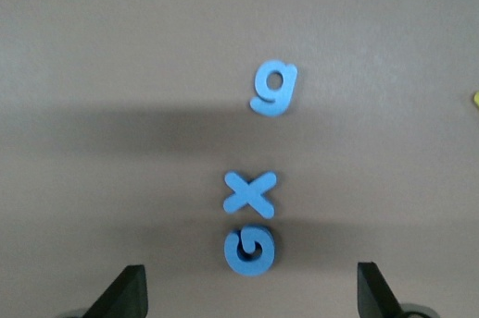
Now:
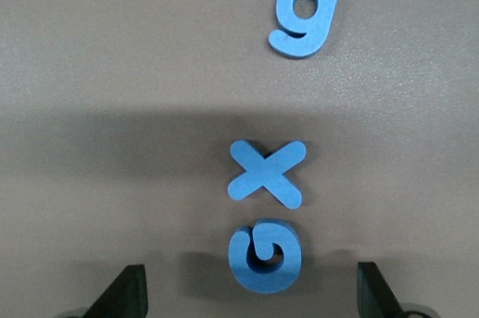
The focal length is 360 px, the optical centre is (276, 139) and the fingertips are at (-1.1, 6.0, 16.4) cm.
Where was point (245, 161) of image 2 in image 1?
[235, 186]
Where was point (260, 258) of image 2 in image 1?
[246, 251]
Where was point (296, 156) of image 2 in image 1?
[270, 182]
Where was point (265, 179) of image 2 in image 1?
[249, 198]
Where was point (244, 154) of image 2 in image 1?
[234, 181]
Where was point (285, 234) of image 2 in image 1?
[263, 235]
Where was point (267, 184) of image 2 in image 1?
[250, 202]
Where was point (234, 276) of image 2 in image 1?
[228, 264]
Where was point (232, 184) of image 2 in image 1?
[226, 201]
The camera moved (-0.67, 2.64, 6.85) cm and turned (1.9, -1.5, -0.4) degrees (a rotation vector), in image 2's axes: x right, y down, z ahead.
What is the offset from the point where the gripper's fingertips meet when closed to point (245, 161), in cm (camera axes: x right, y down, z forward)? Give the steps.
Match in image 1: (235, 186)
Lens distortion: small
Corrected for the turn = (235, 186) rotated by (-1.9, 1.5, 0.4) degrees = (244, 198)
Parallax in y = 198 - 161 = 37 px
Pixels from centre = 198 - 139 = 59 px
Depth = (focal length * move down - pixels from centre * move ahead) / parallax = (360 * 2.64 - 59 * 6.85) / 37 = (950.4 - 404.15) / 37 = 546.25 / 37 = 14.8 cm
Right of the camera = (x - centre x) * depth / focal length = (245 - 276) * 14.8 / 360 = -1.3 cm
Down from the camera = (y - centre y) * depth / focal length = (161 - 139) * 14.8 / 360 = 0.9 cm
From the fingertips = (right, down, depth) - fingertips = (-1.3, 0.9, 14.8) - (-1.1, 6.0, 16.4) = (-0.2, -5.1, -1.6) cm
Would closing now pinch that exact spot? no
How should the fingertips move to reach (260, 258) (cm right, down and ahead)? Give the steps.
Match in image 1: (246, 251)
Lens distortion: small
Corrected for the turn = (246, 251) rotated by (-1.9, 1.5, 0.4) degrees = (254, 264)
Parallax in x = 254 - 260 = -6 px, too small to triangulate
Depth by eye ≈ 15.3 cm
Right of the camera = (x - centre x) * depth / focal length = (260 - 276) * 15.3 / 360 = -0.7 cm
Down from the camera = (y - centre y) * depth / focal length = (258 - 139) * 15.3 / 360 = 5.1 cm
From the fingertips = (right, down, depth) - fingertips = (-0.7, 5.1, 15.3) - (-1.1, 6.0, 16.4) = (0.4, -0.9, -1.1) cm
Would closing now pinch that exact spot? yes
